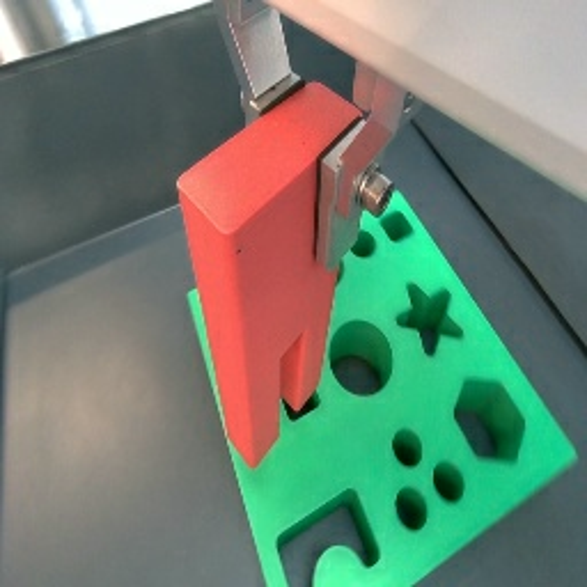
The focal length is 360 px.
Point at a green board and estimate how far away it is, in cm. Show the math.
Pixel: (420, 425)
Endpoints: (243, 499), (491, 330)
Apparent size = sqrt((491 - 243)^2 + (499 - 330)^2) = 300 px
True size ≈ 22.6 cm
Depth = focal length * true size / apparent size = 360 * 22.6 / 300 = 27.1 cm
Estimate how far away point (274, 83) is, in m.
0.124
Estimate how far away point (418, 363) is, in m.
0.291
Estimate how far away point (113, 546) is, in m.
0.284
